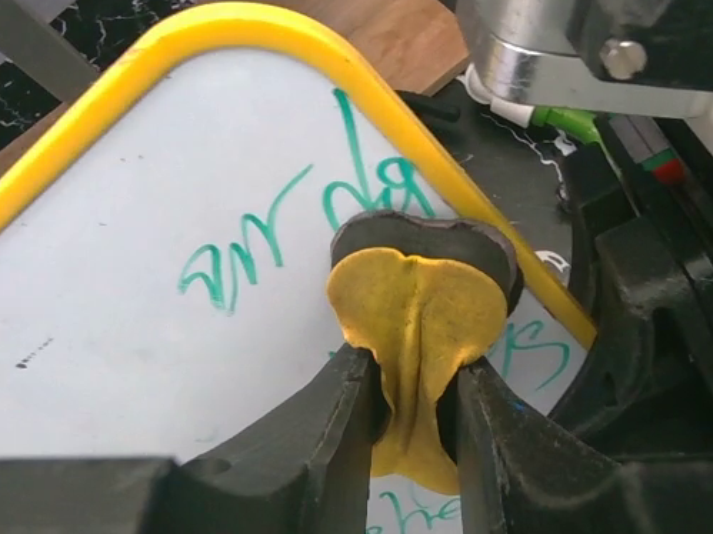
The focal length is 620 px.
Query: Please identify which of pixel 552,193 and pixel 423,202 is nearest the camera.
Result: pixel 423,202
Query: How far does the camera sit from pixel 657,252 in millimetres? Just the number.
Result: 114
Query: Need depth of pixel 425,523 from the camera. (in millimetres) Just the number.
Result: 205
Query: checking depth order, pixel 125,70 or pixel 595,233 nearer the camera?
Result: pixel 125,70
